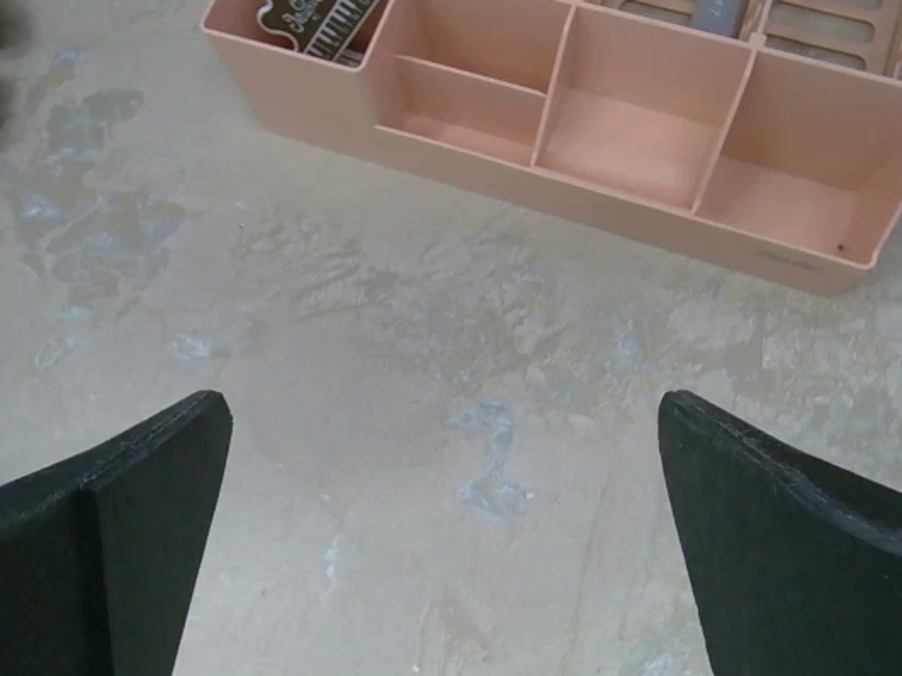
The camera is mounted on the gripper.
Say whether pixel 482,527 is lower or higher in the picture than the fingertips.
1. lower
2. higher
1.
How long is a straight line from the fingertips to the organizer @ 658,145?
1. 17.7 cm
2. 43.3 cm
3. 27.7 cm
3.
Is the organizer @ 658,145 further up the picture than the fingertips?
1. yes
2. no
1.
